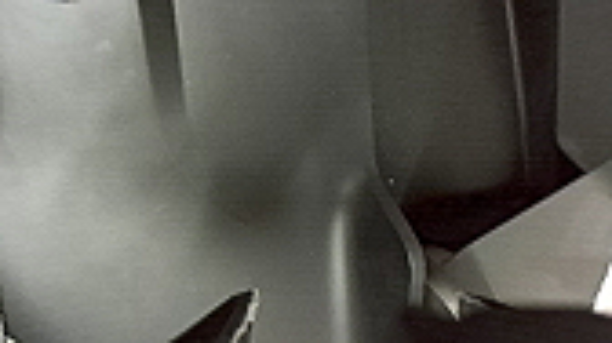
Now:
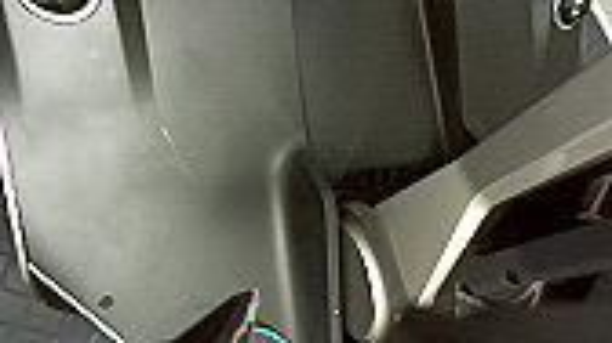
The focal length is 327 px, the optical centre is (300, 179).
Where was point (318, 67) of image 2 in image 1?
[386, 68]
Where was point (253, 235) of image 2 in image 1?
[305, 289]
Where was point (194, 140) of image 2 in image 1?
[236, 166]
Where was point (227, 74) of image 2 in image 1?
[281, 77]
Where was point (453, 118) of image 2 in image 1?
[543, 135]
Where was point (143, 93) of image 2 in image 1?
[171, 99]
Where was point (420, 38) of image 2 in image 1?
[505, 34]
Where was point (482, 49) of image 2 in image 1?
[585, 49]
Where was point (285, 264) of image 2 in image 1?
[345, 325]
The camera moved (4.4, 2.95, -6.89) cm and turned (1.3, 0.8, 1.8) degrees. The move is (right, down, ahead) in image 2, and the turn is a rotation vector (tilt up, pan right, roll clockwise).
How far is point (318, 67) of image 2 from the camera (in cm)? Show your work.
Same point in image 1: (386, 68)
Lens distortion: small
With the camera's turn undone = (386, 68) rotated by (-1.3, -0.8, -1.8) degrees = (377, 74)
Shift in x = 377 - 318 = 59 px
Pixels from centre = 377 - 300 = 77 px
Depth = (focal length · move right - pixels from centre · move ahead) / shift = (327 · 4.4 - 77 · (-6.89)) / 59 = (1438.8 - (-530.53)) / 59 = 1969.33 / 59 = 33.4 cm
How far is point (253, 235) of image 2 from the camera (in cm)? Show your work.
Same point in image 1: (305, 289)
Lens distortion: small
With the camera's turn undone = (305, 289) rotated by (-1.3, -0.8, -1.8) degrees = (304, 297)
Shift in y = 297 - 235 = 62 px
Pixels from centre = 297 - 179 = 118 px
Depth = (focal length · move down - pixels from centre · move ahead) / shift = (327 · 2.95 - 118 · (-6.89)) / 62 = (964.65 - (-813.02)) / 62 = 1777.67 / 62 = 28.7 cm
